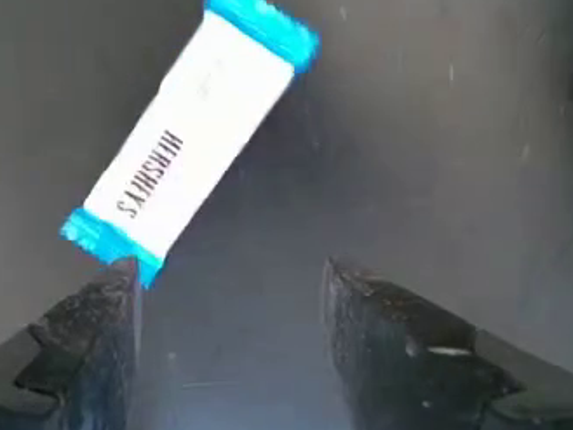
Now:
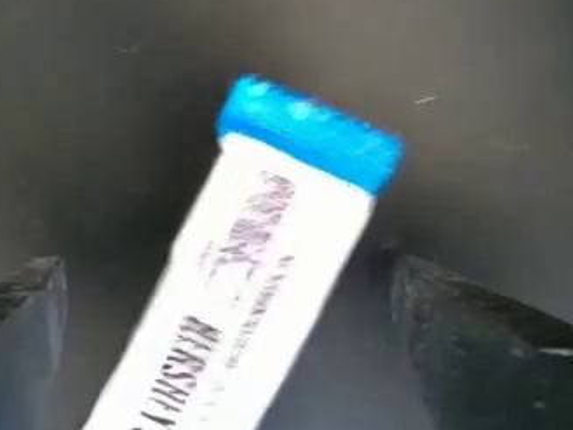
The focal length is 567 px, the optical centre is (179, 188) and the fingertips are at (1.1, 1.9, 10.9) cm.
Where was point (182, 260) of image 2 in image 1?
[166, 90]
